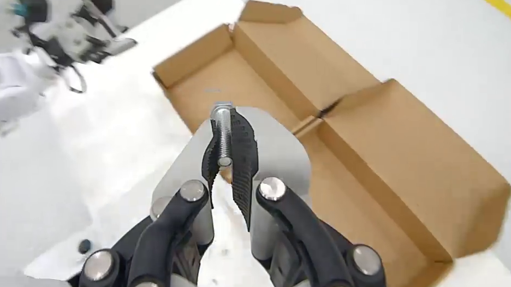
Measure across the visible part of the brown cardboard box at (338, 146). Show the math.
True size ≈ 65.0 cm
Opposite edges: (214, 30), (457, 256)
Size in pixels = √((457 - 214)² + (256 - 30)²) = 332 px
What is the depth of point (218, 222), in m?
0.514
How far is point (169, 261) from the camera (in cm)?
6.8
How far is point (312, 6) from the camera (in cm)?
159.1
